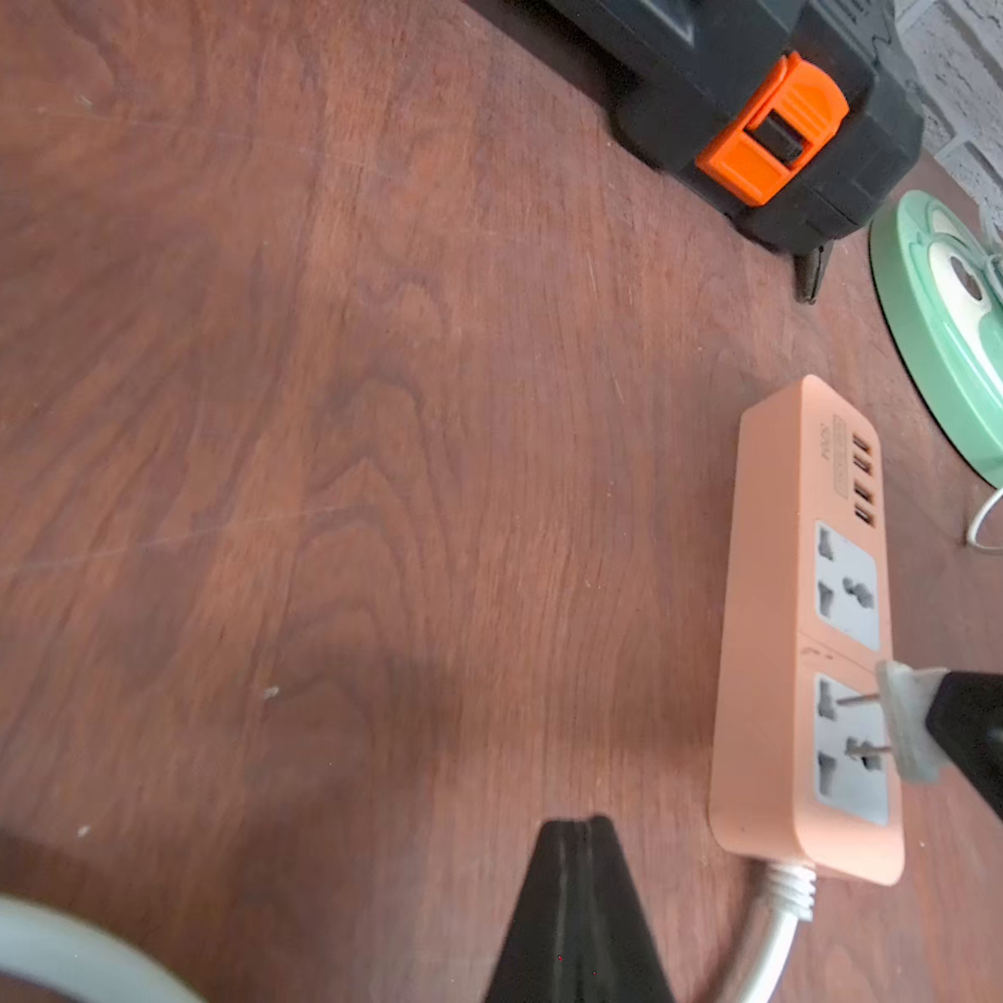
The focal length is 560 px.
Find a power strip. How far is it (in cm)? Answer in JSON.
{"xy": [801, 785], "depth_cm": 14.5}
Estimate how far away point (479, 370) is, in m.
0.162
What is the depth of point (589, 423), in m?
0.179
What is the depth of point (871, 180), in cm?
24.2
